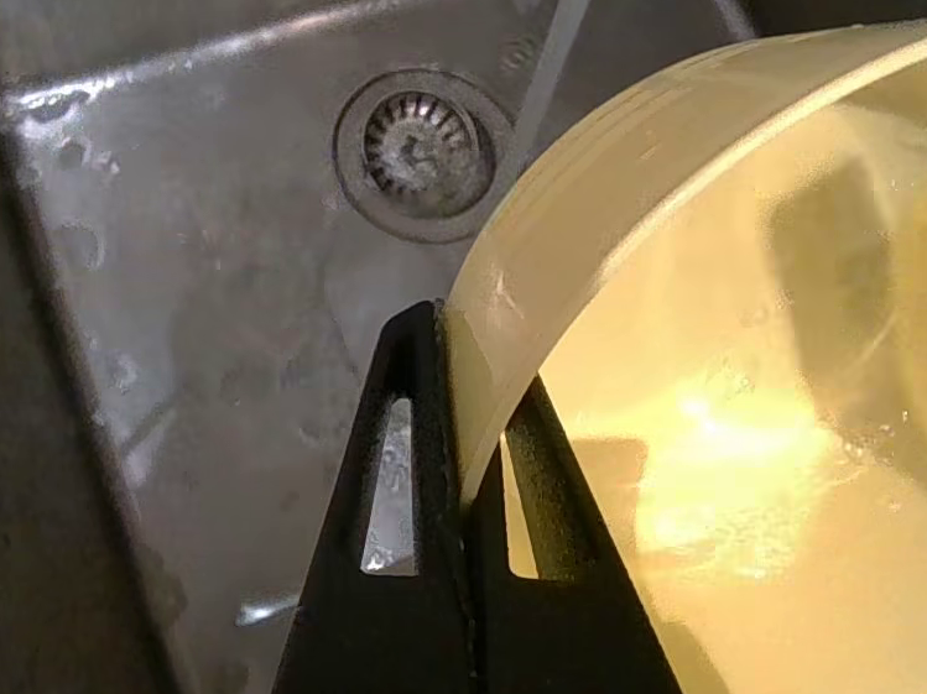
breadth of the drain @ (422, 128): 10.2 cm
